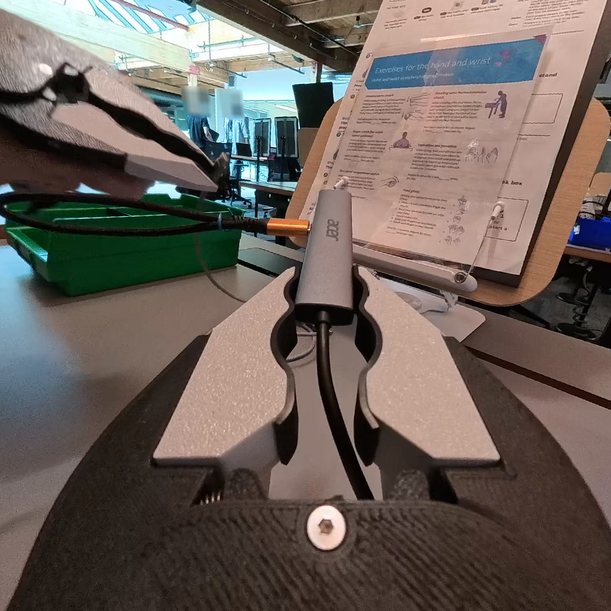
### Work out how far point (375, 84) is from the camera's viewpoint.
440 millimeters

### Check whether the distance from the camera to point (554, 245) exceeds 700 millimeters. (yes/no)
no

### Point (375, 84) from point (494, 499), distance?
519 millimeters

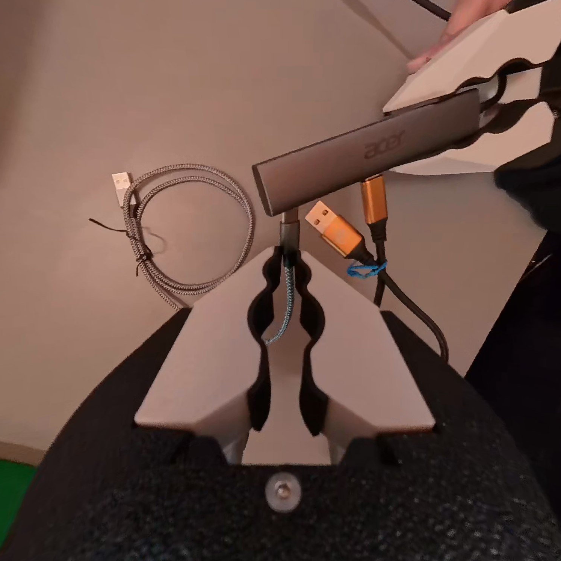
### Work out how far point (277, 147) is from the camera's viewpoint.
268 millimeters

### Check whether the distance from the camera to point (6, 206) exceeds 100 millimeters. (yes/no)
yes

### Point (452, 131) from point (277, 147), distance?
154 millimeters

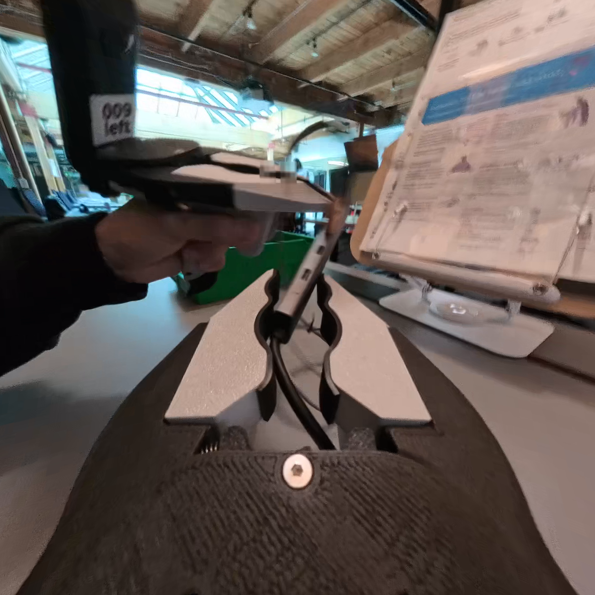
### Work out how far point (306, 393) is from the camera's viewpoint.
257 millimeters

### Check whether the distance from the camera to point (207, 236) exceeds 300 millimeters. (yes/no)
no

### Point (63, 67) from point (174, 179), distance?
83 millimeters

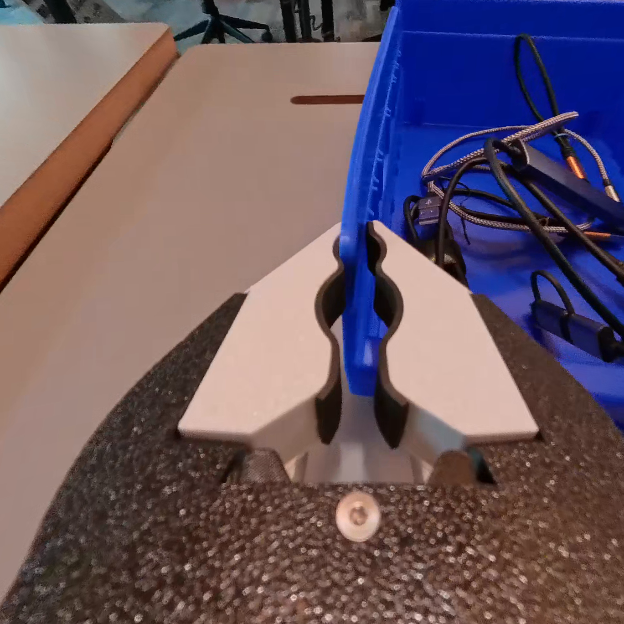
### Work out how far point (301, 253) is from the camera's viewpoint.
116 millimeters

### Check whether the distance from the camera to point (100, 28) exceeds 190 millimeters. (yes/no)
yes

### Point (318, 46) from point (301, 253), distance?
474 millimeters

